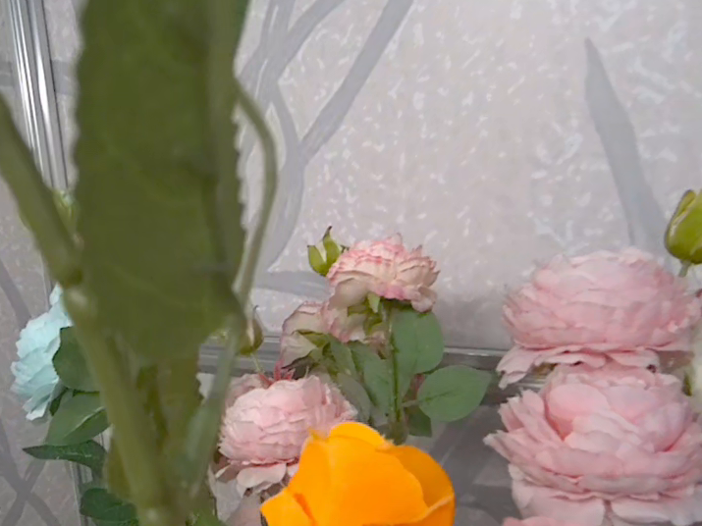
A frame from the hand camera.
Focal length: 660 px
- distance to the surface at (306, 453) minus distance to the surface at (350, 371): -10 inches
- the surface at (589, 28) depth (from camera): 20 inches
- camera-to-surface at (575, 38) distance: 21 inches
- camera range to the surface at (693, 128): 20 inches
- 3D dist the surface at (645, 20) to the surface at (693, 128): 3 inches
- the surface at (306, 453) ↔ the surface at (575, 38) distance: 15 inches
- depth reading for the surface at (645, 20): 20 inches
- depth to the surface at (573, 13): 20 inches
